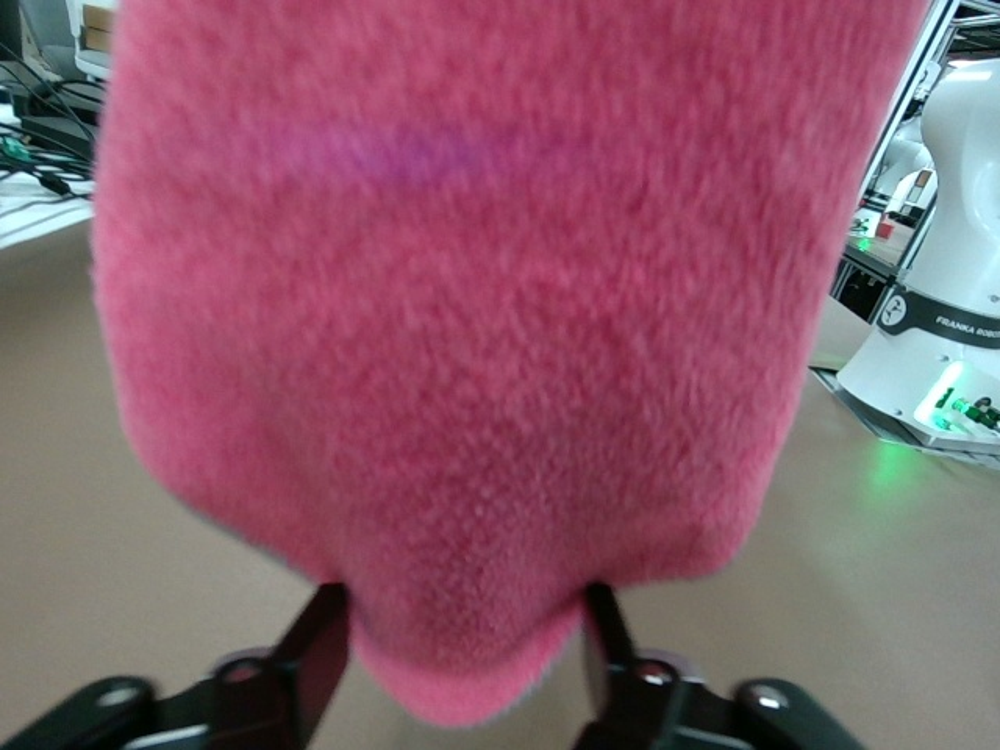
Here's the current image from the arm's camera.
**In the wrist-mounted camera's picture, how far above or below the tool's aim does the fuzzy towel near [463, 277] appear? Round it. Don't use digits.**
up: eight centimetres

